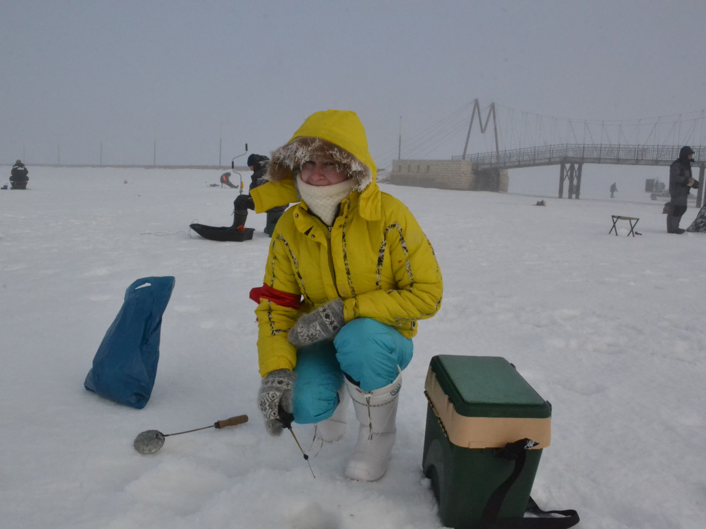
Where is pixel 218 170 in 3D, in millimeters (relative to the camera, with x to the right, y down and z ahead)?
(-11995, -8372, 42667)

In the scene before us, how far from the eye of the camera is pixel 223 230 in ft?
22.8

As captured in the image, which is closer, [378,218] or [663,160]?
[378,218]

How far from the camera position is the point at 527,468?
1396 millimetres

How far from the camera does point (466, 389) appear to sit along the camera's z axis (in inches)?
55.2

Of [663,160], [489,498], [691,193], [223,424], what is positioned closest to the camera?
[489,498]

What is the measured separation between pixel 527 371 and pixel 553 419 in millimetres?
529

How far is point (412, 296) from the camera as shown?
168 cm

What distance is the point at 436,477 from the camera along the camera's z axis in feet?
5.32

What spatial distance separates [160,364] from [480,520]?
6.34 ft

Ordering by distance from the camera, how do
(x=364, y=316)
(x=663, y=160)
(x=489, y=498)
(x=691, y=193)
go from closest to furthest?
(x=489, y=498) < (x=364, y=316) < (x=663, y=160) < (x=691, y=193)

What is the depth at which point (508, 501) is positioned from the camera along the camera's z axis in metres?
1.43

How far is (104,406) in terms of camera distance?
216cm

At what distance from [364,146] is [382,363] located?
0.77 metres

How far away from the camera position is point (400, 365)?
5.82 ft

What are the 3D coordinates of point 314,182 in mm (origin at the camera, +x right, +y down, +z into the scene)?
(-139, -295, 1721)

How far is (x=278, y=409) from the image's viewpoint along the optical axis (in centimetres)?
168

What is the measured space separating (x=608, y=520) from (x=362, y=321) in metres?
0.98

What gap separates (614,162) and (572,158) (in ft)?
7.68

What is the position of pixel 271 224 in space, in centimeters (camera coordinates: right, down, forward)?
(-123, -61, 731)

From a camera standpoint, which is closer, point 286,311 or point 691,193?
point 286,311

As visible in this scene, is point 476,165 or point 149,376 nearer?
point 149,376

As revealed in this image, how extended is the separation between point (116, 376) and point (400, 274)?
137 cm
